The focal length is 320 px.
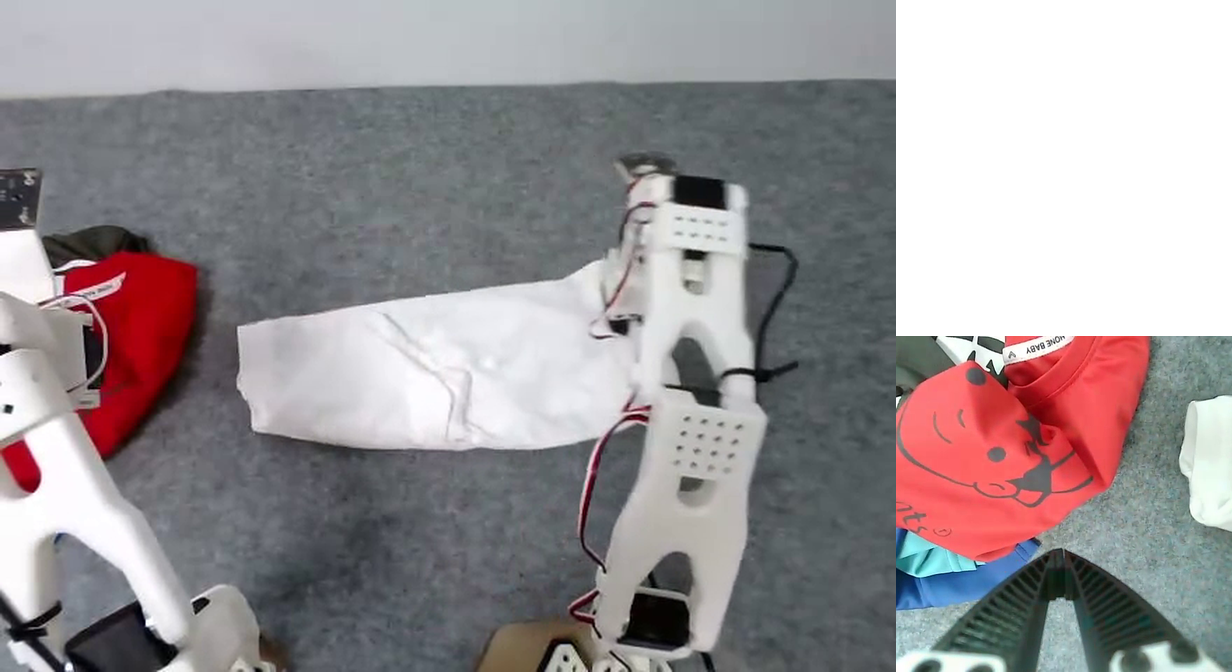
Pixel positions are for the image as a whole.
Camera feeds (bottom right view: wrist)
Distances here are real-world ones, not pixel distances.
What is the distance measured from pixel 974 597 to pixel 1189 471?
202 millimetres

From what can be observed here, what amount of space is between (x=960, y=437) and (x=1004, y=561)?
12.6 centimetres

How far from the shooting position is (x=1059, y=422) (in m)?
0.224

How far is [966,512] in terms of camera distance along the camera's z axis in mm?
210

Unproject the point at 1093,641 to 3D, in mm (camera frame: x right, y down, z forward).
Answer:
(8, 36, 84)

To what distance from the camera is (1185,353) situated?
0.239m

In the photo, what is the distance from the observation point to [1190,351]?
238 millimetres

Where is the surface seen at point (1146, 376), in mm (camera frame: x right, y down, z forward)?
(65, -100, 244)

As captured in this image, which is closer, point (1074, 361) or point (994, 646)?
point (994, 646)

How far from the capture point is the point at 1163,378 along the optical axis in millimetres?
242

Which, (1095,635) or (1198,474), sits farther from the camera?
(1198,474)

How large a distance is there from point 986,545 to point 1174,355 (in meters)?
0.201

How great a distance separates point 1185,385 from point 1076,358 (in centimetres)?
9.1

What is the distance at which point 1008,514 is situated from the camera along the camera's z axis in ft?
0.708

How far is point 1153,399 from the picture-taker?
244 mm

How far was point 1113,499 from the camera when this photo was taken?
25.5 cm

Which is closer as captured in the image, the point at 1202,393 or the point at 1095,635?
the point at 1095,635

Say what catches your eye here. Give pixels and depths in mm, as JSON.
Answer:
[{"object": "blue shirt", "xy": [901, 581], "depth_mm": 260}, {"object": "teal shirt", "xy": [925, 561], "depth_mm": 257}, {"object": "red shirt", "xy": [1000, 455], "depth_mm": 177}]
